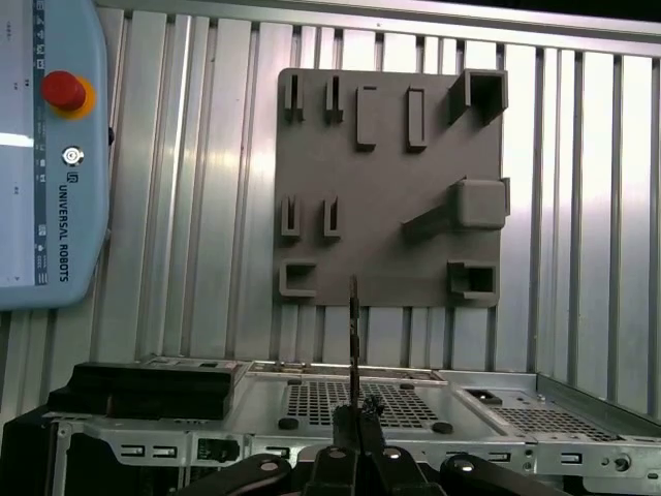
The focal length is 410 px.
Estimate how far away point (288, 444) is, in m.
0.195
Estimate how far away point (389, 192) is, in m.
0.372
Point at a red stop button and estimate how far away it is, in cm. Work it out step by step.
Position in the image: (63, 90)
Edge pixels: (50, 104), (76, 78)
Apparent size = √((76 − 50)² + (104 − 78)²) = 37 px
True size ≈ 2.8 cm
Depth = focal length × true size / apparent size = 410 × 2.8 / 37 = 31.0 cm
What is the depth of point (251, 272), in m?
0.367
